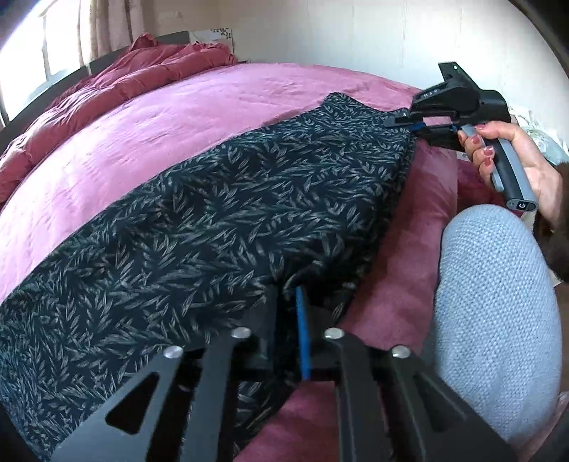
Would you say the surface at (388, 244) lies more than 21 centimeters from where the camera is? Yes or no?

No.

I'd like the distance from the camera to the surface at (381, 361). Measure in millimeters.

I'd say 66 millimeters.

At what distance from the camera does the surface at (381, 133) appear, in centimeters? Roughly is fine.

Maybe 25 centimeters.

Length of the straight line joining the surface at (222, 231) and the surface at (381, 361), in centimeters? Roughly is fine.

About 12 centimeters apart.

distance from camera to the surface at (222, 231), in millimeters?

Looks like 148 millimeters.

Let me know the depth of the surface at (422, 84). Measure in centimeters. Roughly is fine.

Estimated at 98 centimeters.

